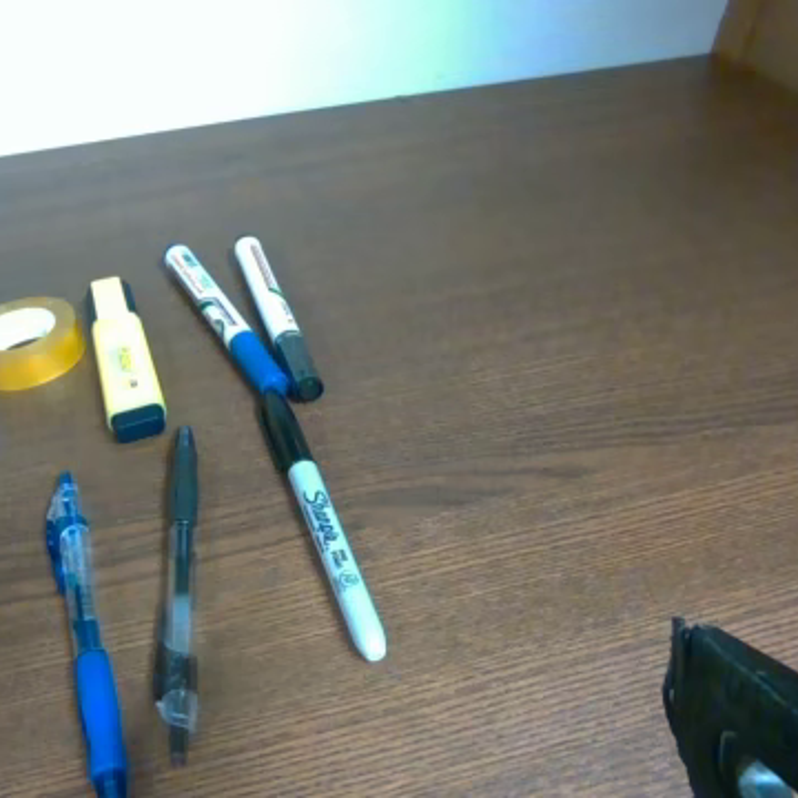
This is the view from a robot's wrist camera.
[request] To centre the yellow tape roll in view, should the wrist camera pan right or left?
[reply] left
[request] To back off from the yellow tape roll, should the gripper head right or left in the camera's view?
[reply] right
